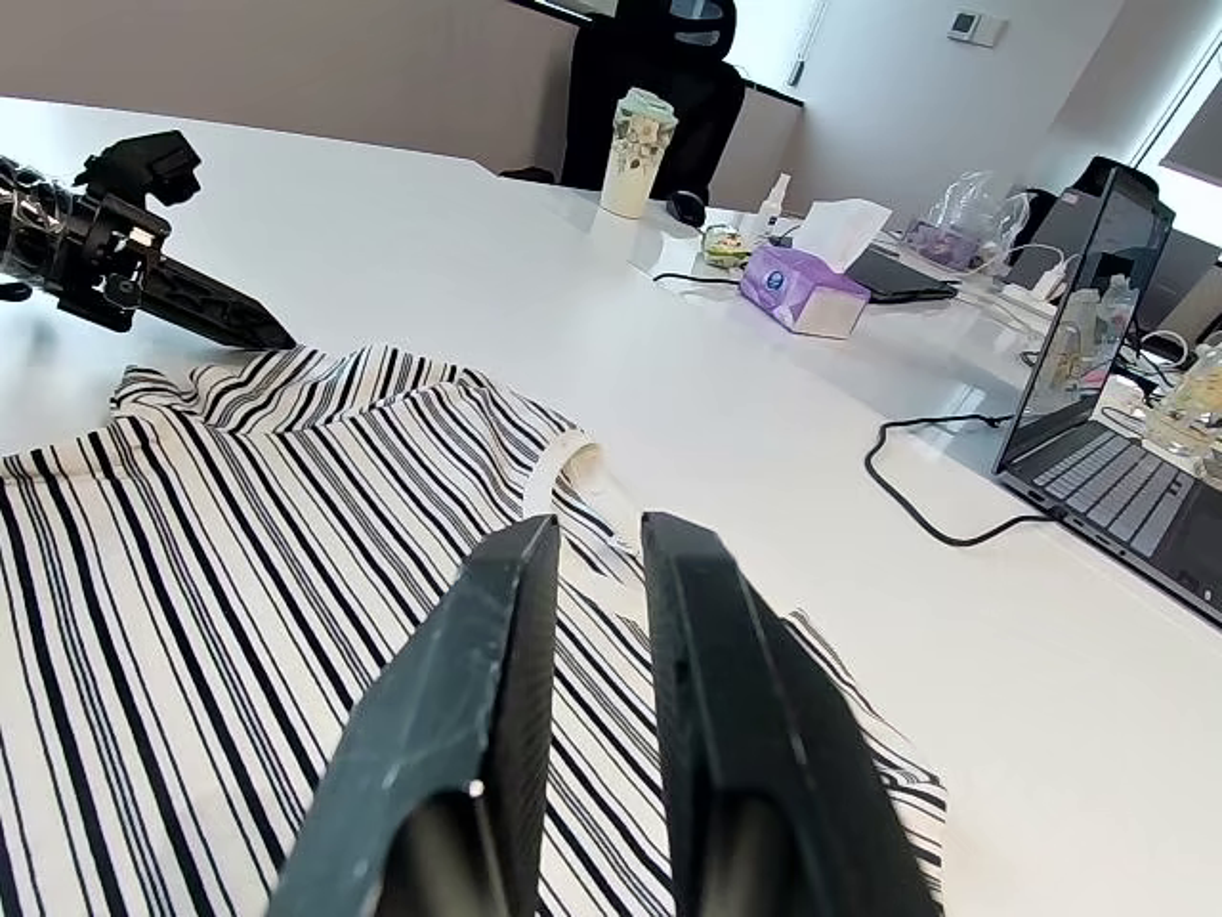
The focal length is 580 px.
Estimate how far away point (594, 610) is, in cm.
26.9
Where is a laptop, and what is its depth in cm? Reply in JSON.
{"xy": [1138, 507], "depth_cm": 53.7}
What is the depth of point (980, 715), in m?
0.295
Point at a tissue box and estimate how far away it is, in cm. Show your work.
Pixel: (791, 285)
Opposite edges: (750, 258), (853, 325)
Span in the image = sqrt((853 - 750)^2 + (325 - 258)^2) = 123 px
Actual span: about 15.1 cm
Depth = focal length * actual span / span in the image = 580 * 15.1 / 123 = 71.2 cm
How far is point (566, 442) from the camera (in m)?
0.342
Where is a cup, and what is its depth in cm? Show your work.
Pixel: (642, 132)
Opposite edges: (612, 145), (660, 163)
Span in the image = sqrt((660 - 612)^2 + (163 - 145)^2) = 51 px
Actual span: about 7.4 cm
Depth = focal length * actual span / span in the image = 580 * 7.4 / 51 = 84.2 cm
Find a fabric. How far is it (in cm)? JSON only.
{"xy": [222, 558], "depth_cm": 23.3}
